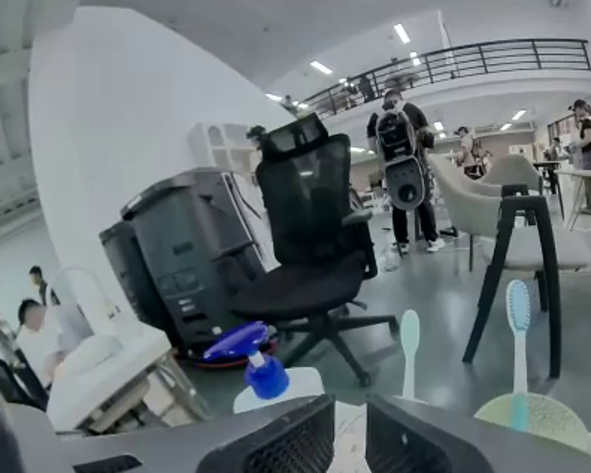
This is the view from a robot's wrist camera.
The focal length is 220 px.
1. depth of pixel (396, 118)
174.1 cm
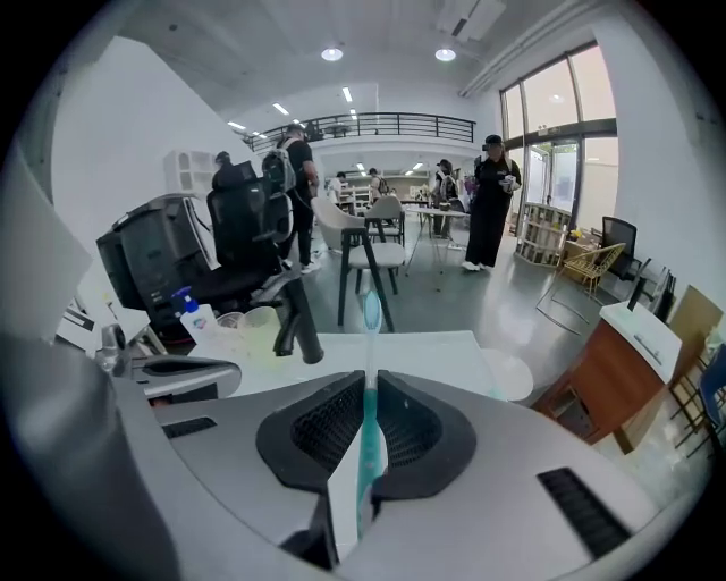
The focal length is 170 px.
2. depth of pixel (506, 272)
176.2 cm
